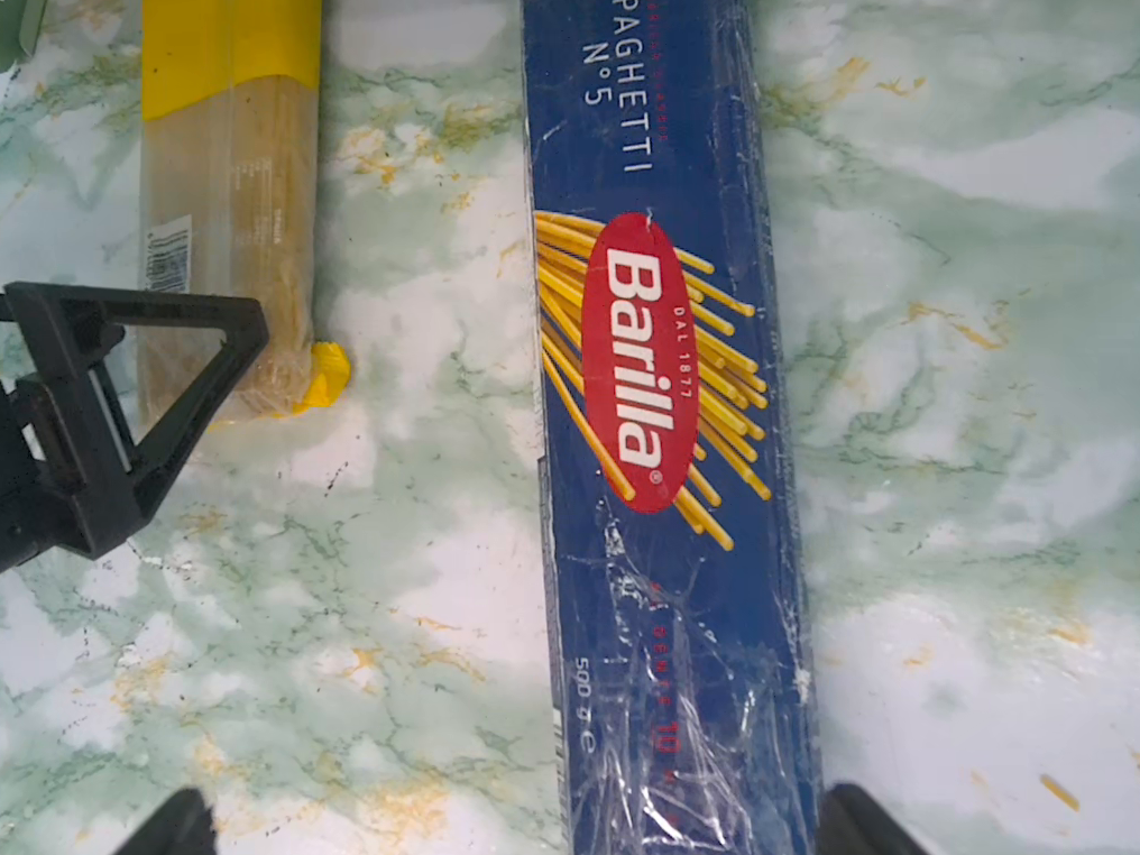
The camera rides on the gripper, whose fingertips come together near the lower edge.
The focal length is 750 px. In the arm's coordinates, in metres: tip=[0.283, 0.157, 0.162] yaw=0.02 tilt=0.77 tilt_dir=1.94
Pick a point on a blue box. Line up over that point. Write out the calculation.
Blue box: at (655, 395)
Going straight down, the gripper lands at: (637, 704)
Error right in the image ≈ 0.009 m
Error up in the image ≈ 0.077 m
Image right, in the arm's axes = (cos(yaw), sin(yaw)) = (cos(0.02), sin(0.02)) = (1.000, 0.020)
Image up, in the arm's axes = (-sin(yaw), cos(yaw)) = (-0.020, 1.000)
Move = error right * image right + error up * image up = 0.009 * (1.000, 0.020) + 0.077 * (-0.020, 1.000) = (0.007, 0.077) m
New position = tip + move = (0.283, 0.157) + (0.007, 0.077) = (0.290, 0.234) m
Distance to move = sqrt(0.007^2 + 0.077^2) = 0.077 m
Already lined up (within 0.02 m)? 0.077 >= 0.02, so no
